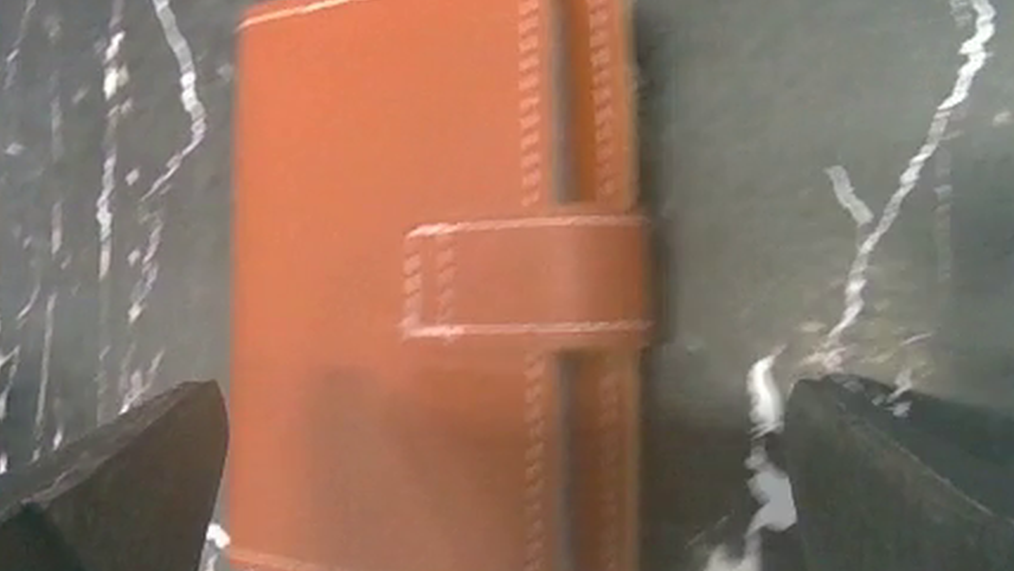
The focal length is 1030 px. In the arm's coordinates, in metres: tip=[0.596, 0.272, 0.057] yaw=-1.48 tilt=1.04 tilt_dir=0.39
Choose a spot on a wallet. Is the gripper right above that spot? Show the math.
Wallet: pixel (392, 143)
Spot straight below the gripper: (494, 391)
Gap right in the picture ≈ -0.018 m
Gap up in the picture ≈ 0.041 m
Picture right, in the arm's axes = (cos(yaw), sin(yaw)) = (cos(-1.48), sin(-1.48)) = (0.091, -0.996)
Picture up, in the arm's axes = (-sin(yaw), cos(yaw)) = (0.996, 0.091)
Move = gap right × picture right + gap up × picture up = -0.018 × (0.091, -0.996) + 0.041 × (0.996, 0.091) = (0.039, 0.022) m
New position = tip + move = (0.596, 0.272) + (0.039, 0.022) = (0.635, 0.294) m
Distance to move = √(0.039² + 0.022²) = 0.045 m
Lined up (within 0.02 m)? 0.045 ≥ 0.02, so no
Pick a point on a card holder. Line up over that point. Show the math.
Card holder: pixel (434, 273)
Spot straight below the gripper: (494, 391)
Gap right in the picture ≈ -0.010 m
Gap up in the picture ≈ 0.018 m
Picture right, in the arm's axes = (cos(yaw), sin(yaw)) = (cos(-1.48), sin(-1.48)) = (0.091, -0.996)
Picture up, in the arm's axes = (-sin(yaw), cos(yaw)) = (0.996, 0.091)
Move = gap right × picture right + gap up × picture up = -0.010 × (0.091, -0.996) + 0.018 × (0.996, 0.091) = (0.017, 0.012) m
New position = tip + move = (0.596, 0.272) + (0.017, 0.012) = (0.613, 0.284) m
Distance to move = √(0.017² + 0.012²) = 0.021 m
Lined up before the move (within 0.02 m)? 0.021 ≥ 0.02, so no
